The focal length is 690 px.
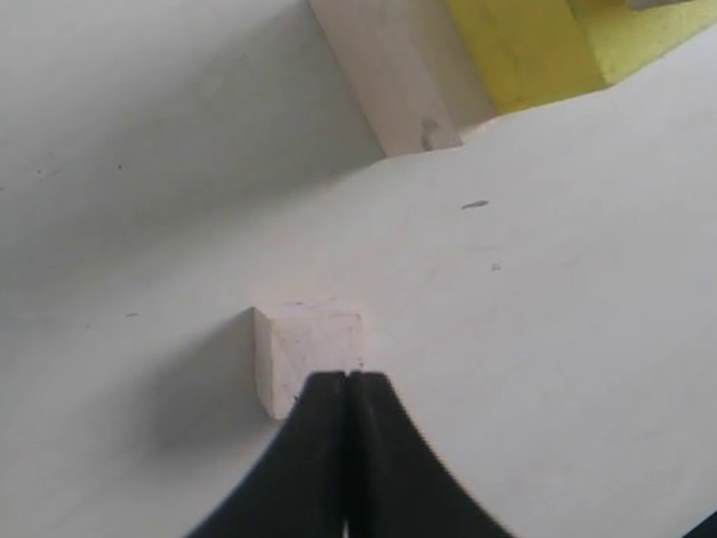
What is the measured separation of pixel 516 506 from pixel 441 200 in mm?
156

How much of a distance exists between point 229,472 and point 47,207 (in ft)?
0.446

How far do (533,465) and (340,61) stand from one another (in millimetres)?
217

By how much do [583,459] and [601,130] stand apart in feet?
0.545

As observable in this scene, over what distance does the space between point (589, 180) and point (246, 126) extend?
17.2cm

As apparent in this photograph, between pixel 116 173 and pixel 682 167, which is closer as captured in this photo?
pixel 116 173

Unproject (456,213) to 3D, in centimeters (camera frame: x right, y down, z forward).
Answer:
(4.6, -2.7, 33.0)

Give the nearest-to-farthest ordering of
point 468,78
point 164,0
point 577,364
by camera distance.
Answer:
point 468,78 → point 164,0 → point 577,364

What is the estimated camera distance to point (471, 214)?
0.333 m

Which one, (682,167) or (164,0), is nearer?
(164,0)

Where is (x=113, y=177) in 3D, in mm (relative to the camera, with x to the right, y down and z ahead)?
(-100, -37, 284)

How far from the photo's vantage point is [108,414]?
29.2 centimetres

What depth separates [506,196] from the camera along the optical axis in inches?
13.28

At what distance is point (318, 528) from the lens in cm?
7.3

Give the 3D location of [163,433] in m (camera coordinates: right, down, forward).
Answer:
(-0.083, 0.070, 0.299)

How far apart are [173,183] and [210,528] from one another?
0.235 meters

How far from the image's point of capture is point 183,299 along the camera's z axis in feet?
0.972

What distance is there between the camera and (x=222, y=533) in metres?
0.072

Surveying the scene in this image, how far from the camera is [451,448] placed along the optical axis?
34.0 cm

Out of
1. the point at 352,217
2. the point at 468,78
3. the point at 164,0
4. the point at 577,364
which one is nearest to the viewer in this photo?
the point at 468,78

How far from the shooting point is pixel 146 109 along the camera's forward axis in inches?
11.23

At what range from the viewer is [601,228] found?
1.162 ft

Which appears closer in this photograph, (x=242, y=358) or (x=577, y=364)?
(x=242, y=358)
